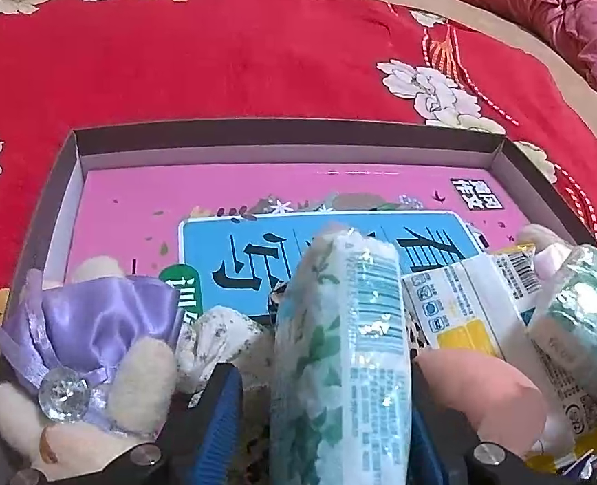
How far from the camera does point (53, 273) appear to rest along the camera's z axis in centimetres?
17.2

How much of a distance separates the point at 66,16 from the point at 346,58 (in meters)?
0.305

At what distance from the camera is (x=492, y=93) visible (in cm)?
40.6

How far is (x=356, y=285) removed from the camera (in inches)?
3.95

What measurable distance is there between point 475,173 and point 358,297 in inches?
9.43

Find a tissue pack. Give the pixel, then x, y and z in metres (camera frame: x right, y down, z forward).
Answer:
(343,389), at (0.009, 0.031, 0.086)

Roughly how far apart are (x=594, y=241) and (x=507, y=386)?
0.162 metres

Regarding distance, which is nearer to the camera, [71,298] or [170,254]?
[71,298]

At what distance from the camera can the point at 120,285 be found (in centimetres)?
11.6

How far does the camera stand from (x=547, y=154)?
0.340 metres

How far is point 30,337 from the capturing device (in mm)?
100

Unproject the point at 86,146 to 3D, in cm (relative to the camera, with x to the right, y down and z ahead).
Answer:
(-12.5, -5.7, 22.3)

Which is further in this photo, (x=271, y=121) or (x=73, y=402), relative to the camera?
(x=271, y=121)

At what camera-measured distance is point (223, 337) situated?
0.145 metres

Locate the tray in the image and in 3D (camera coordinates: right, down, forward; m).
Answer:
(285, 135), at (-0.009, -0.066, 0.256)

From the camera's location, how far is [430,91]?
1.240 ft

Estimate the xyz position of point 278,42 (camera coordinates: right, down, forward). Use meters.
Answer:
(-0.021, -0.194, 0.377)

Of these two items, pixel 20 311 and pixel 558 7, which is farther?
pixel 558 7

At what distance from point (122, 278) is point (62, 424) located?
4.8 centimetres
